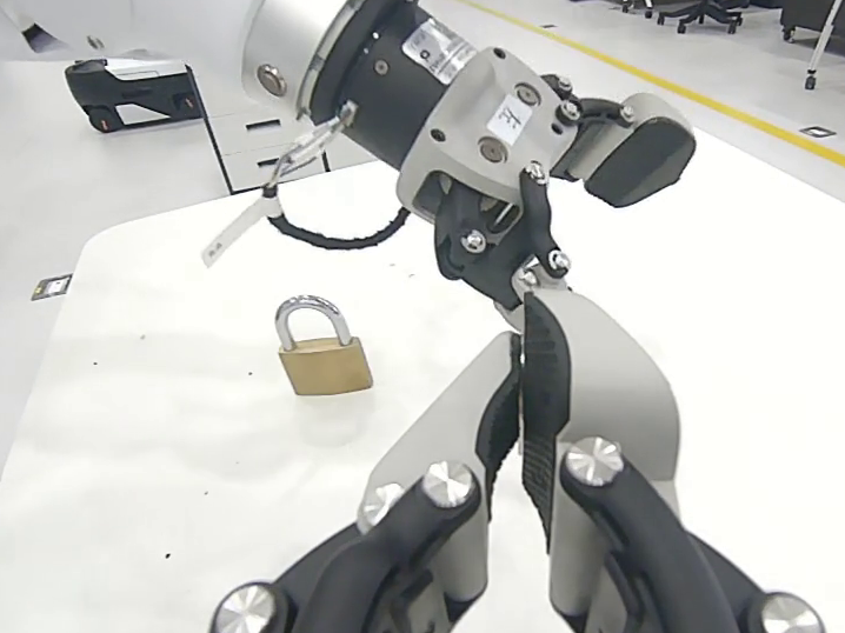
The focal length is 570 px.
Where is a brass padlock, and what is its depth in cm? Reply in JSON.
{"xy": [321, 367], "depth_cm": 31.5}
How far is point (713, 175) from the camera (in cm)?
47.5
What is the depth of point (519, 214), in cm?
21.1
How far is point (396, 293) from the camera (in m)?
0.395
